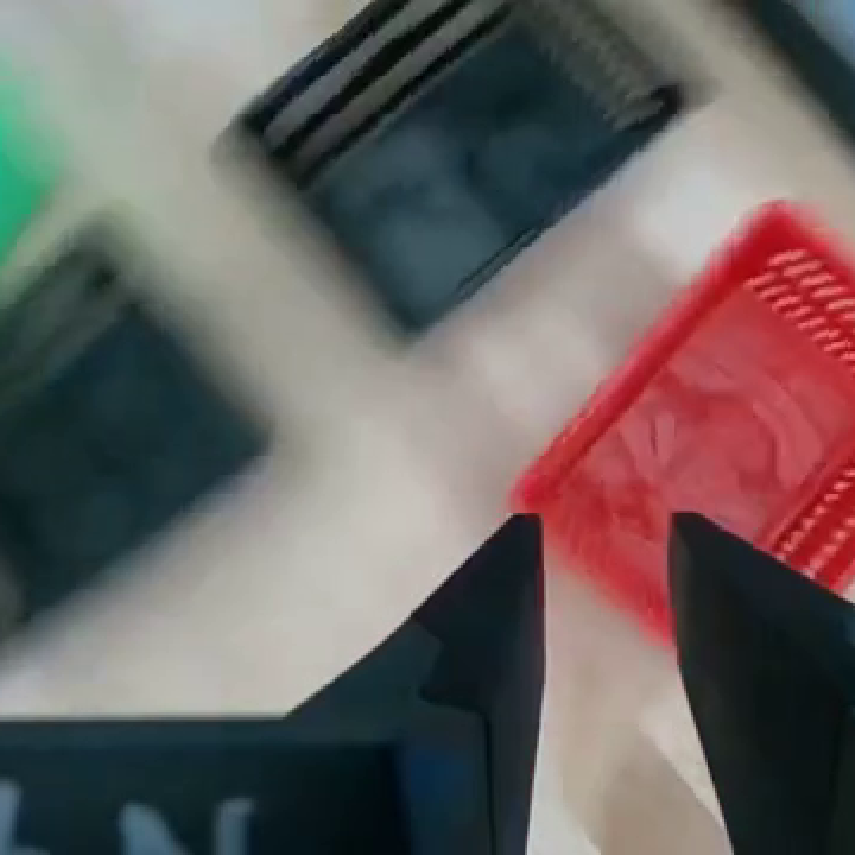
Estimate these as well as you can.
[INFO] the red basket at 792,407 lateral offset from jaws: right by 105 mm
[INFO] jaw tips to the red basket at 792,407 forward along the tool axis: 216 mm
